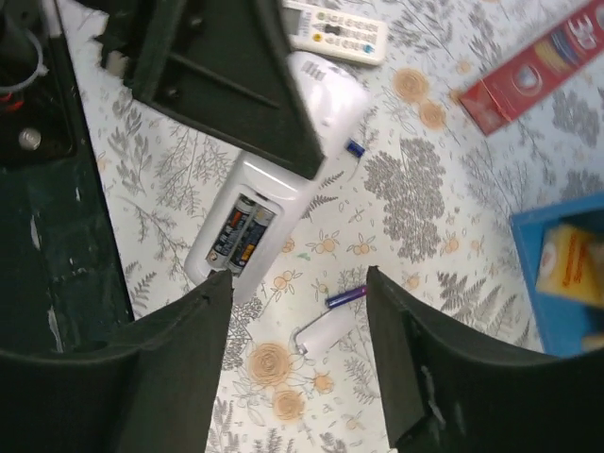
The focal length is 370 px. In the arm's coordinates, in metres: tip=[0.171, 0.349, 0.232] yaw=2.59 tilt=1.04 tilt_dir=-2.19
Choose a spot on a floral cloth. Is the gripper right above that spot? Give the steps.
Floral cloth: pixel (420, 209)
Where the gripper would land: (278, 286)
Offset right in the image ≈ 0.147 m
Offset up in the image ≈ 0.078 m
Image right, in the arm's axes = (cos(yaw), sin(yaw)) = (cos(2.59), sin(2.59)) = (-0.852, 0.524)
Image up, in the arm's axes = (-sin(yaw), cos(yaw)) = (-0.524, -0.852)
Move = offset right * image right + offset up * image up = 0.147 * (-0.852, 0.524) + 0.078 * (-0.524, -0.852) = (-0.166, 0.011) m
New position = tip + move = (0.171, 0.349) + (-0.166, 0.011) = (0.005, 0.360) m
Length of the move = sqrt((-0.166)^2 + 0.011^2) = 0.166 m
Lined up (within 0.02 m)? 0.166 >= 0.02, so no
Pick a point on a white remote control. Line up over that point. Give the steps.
White remote control: pixel (344, 37)
Where the gripper would land: (278, 286)
Offset right in the image ≈ 0.065 m
Offset up in the image ≈ 0.251 m
Image right, in the arm's axes = (cos(yaw), sin(yaw)) = (cos(2.59), sin(2.59)) = (-0.852, 0.524)
Image up, in the arm's axes = (-sin(yaw), cos(yaw)) = (-0.524, -0.852)
Move = offset right * image right + offset up * image up = 0.065 * (-0.852, 0.524) + 0.251 * (-0.524, -0.852) = (-0.187, -0.180) m
New position = tip + move = (0.171, 0.349) + (-0.187, -0.180) = (-0.016, 0.169) m
Length of the move = sqrt((-0.187)^2 + (-0.180)^2) = 0.260 m
Lined up before moving (within 0.02 m)? 0.260 >= 0.02, so no
